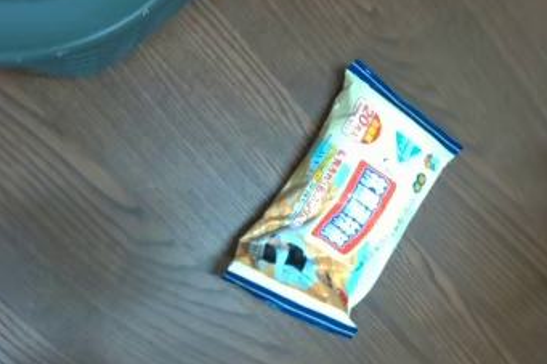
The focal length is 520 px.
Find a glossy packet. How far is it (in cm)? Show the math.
Position in the image: (316, 249)
Opposite edges: (283, 310), (403, 102)
Apparent size = sqrt((403 - 283)^2 + (310 - 102)^2) = 240 px
Real size: about 21.6 cm
Depth = focal length * real size / apparent size = 520 * 21.6 / 240 = 46.8 cm
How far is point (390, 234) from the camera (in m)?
0.475
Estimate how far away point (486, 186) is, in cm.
54.9
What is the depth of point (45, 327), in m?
0.401
